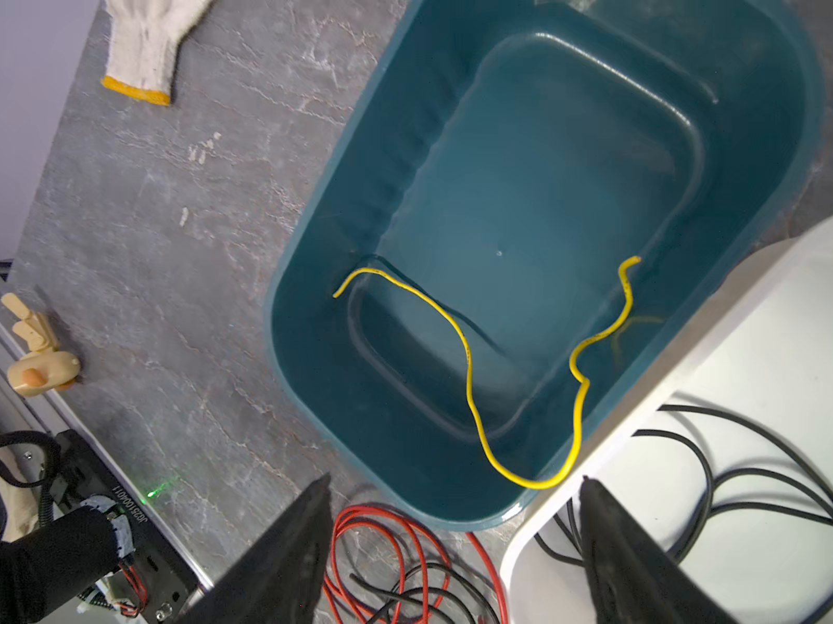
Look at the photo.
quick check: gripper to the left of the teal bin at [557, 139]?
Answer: Yes.
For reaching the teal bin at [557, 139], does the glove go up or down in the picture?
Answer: Down.
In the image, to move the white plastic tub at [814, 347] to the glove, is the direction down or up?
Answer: Up.
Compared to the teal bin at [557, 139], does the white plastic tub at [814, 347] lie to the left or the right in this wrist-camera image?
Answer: Right.
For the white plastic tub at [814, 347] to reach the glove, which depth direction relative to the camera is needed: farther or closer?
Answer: Farther.
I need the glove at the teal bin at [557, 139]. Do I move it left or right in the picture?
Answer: Right.
